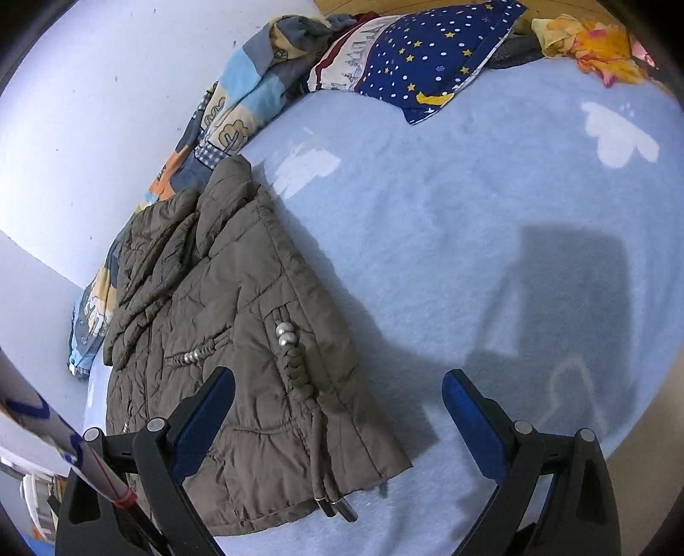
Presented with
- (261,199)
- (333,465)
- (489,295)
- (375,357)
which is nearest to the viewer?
(333,465)

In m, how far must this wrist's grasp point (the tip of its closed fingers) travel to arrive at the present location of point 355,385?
0.015

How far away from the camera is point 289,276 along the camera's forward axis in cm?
18.9

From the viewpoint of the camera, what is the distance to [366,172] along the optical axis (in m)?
0.253

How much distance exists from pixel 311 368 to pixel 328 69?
68.1cm

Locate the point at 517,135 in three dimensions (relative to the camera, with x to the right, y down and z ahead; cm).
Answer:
(17.0, -14.9, 17.0)

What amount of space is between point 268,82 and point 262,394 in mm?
713

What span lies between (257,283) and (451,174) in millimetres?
187

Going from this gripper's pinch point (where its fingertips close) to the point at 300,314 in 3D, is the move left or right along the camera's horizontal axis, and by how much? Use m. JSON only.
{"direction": "left", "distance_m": 0.024}

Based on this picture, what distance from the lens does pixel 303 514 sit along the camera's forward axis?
0.125 m

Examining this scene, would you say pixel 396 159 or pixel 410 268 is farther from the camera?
pixel 396 159

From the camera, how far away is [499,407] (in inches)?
2.80

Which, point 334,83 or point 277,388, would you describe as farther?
point 334,83

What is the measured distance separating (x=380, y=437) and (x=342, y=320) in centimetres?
7.5

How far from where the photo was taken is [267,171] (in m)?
0.397

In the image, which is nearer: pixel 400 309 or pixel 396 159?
pixel 400 309

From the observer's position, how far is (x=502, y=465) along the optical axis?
5.2cm

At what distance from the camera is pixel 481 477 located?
0.303 ft

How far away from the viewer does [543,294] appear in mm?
115

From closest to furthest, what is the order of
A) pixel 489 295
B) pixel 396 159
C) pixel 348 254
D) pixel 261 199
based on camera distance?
pixel 489 295 → pixel 348 254 → pixel 396 159 → pixel 261 199

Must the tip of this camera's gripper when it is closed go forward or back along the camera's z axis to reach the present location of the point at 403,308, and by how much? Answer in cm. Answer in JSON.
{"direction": "forward", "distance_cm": 3.3}

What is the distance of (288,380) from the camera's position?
14.5cm

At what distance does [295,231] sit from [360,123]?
8.19 inches

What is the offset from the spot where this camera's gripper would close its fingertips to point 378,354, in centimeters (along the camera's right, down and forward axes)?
(2.4, 0.1, 2.8)

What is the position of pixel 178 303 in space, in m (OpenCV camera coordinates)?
(-0.197, 0.012, 0.286)

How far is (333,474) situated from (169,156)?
49.54 inches

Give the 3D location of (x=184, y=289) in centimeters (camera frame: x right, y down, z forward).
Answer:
(-19.5, -0.5, 29.6)
